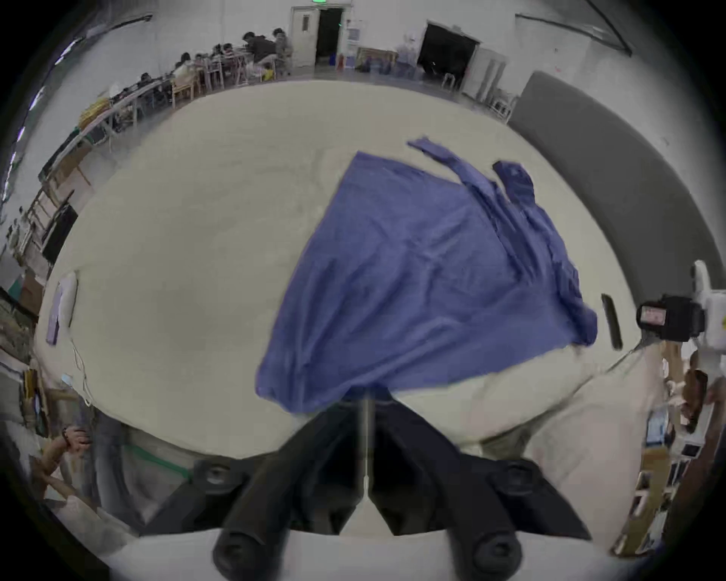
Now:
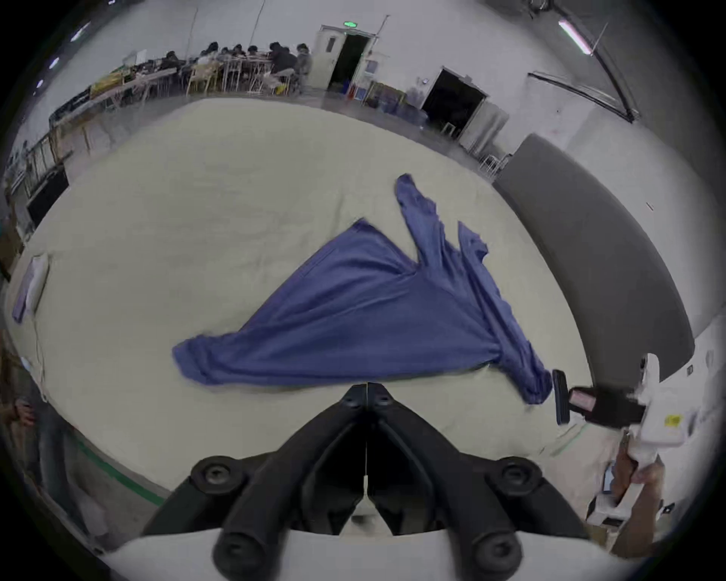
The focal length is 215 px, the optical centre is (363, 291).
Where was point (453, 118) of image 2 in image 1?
[452, 69]
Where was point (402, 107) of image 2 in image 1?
[395, 66]
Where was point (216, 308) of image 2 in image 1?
[270, 256]
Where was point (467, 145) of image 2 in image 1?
[472, 93]
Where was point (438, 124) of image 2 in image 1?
[437, 77]
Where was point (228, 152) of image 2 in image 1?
[242, 131]
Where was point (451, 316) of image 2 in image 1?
[499, 239]
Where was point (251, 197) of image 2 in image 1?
[280, 159]
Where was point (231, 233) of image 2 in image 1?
[270, 191]
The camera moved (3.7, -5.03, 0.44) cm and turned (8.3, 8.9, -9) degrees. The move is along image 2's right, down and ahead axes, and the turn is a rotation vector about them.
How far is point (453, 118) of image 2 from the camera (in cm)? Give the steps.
Same point in image 1: (452, 69)
Lens distortion: too large to triangulate
Depth ≈ 512.8 cm
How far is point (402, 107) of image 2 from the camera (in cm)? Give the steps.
Same point in image 1: (395, 66)
Lens distortion: too large to triangulate
Depth ≈ 425.0 cm
